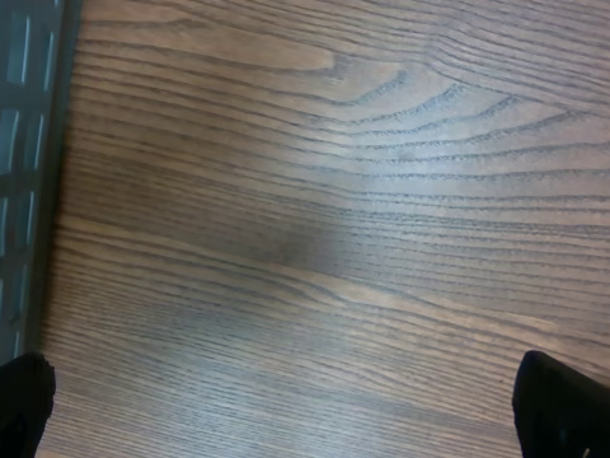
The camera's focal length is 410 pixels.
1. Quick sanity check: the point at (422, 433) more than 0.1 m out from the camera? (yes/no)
Yes
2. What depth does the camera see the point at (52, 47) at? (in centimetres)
18.1 cm
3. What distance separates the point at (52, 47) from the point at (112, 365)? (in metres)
0.185 m
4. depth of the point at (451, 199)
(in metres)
0.242 m
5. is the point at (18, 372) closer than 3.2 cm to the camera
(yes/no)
No
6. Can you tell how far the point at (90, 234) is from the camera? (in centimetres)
23.6 cm
